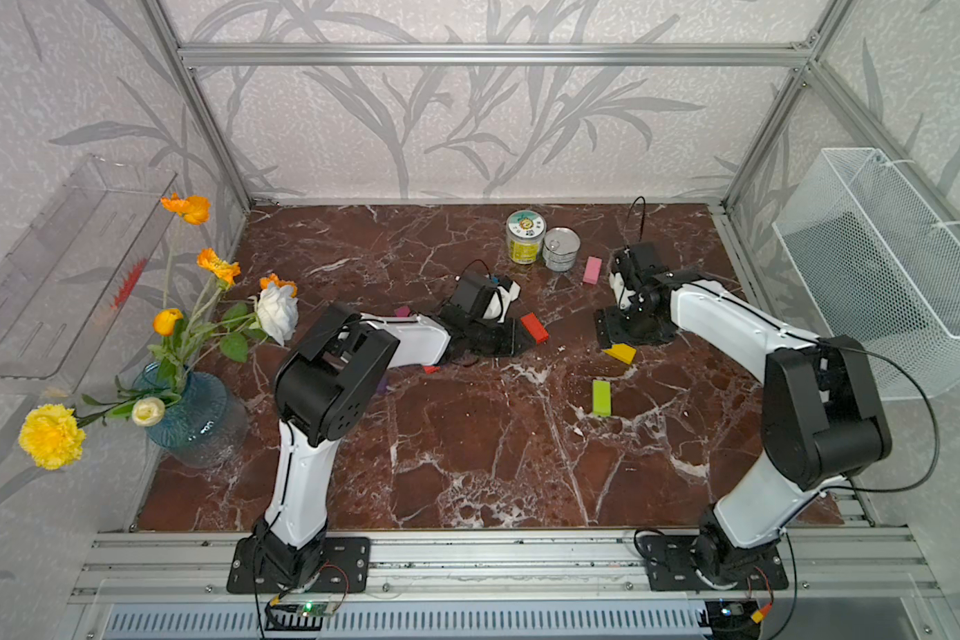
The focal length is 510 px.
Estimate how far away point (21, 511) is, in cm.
65.9
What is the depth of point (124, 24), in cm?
84.4
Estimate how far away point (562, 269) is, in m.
1.10
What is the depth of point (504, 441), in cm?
87.1
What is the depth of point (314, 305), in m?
1.05
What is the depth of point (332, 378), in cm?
54.8
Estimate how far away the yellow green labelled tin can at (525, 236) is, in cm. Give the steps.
Edge pixels: (525, 207), (525, 265)
True size: about 12.6 cm
Apparent size = 265 - 207 = 58 px
Distance = focal length * true size / apparent size = 510 * 12.6 / 58 = 110.8 cm
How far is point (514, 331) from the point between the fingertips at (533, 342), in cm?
10.9
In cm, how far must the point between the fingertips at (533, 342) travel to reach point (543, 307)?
11.1
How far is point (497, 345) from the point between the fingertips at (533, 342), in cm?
11.5
